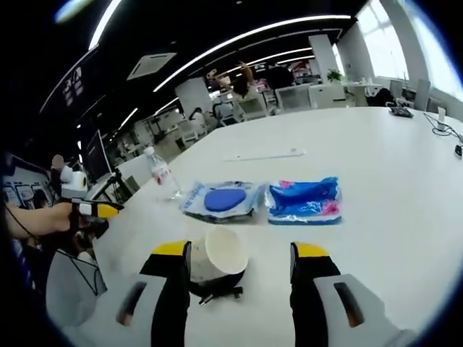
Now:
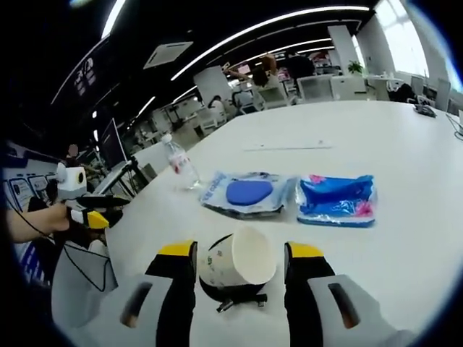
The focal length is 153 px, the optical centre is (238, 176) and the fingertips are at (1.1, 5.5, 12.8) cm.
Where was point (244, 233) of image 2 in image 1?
[217, 231]
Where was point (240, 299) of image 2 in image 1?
[220, 293]
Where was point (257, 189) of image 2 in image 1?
[232, 196]
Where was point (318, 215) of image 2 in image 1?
[287, 216]
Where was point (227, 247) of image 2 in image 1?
[202, 242]
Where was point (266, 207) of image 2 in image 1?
[240, 212]
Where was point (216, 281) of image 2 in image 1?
[197, 276]
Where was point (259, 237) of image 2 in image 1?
[230, 235]
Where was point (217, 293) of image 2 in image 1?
[199, 289]
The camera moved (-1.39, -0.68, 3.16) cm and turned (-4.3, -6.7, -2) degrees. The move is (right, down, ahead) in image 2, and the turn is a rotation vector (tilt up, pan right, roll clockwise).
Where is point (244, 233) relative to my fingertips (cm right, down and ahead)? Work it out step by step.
Same point in image 1: (217, 231)
Lens distortion: small
Without the rotation = (217, 231) rotated by (4.3, 6.7, 2) degrees = (234, 217)
Shift in y = 217 − 233 = -16 px
Pixels from centre = 217 − 176 = 41 px
Depth = (focal length × move down − pixels from centre × move ahead) / shift = (153 × (-0.68) − 41 × 3.16) / (-16) = (-104.04 − 129.56) / (-16) = -233.6 / (-16) = 14.6 cm
Right of the camera ≈ 0.7 cm
Down from the camera ≈ 5.8 cm
Offset = (right, down, depth) − fingertips = (0.7, 5.8, 14.6) − (1.1, 5.5, 12.8) = (-0.4, 0.3, 1.8) cm
Between the fingers? no
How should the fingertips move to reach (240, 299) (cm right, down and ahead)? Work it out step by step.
Same point in image 1: (220, 293)
Lens distortion: too large to triangulate
Depth by eye ≈ 14.0 cm
Right of the camera ≈ 0.3 cm
Down from the camera ≈ 14.9 cm
Offset = (right, down, depth) − fingertips = (0.3, 14.9, 14.0) − (1.1, 5.5, 12.8) = (-0.8, 9.4, 1.2) cm
Between the fingers? no
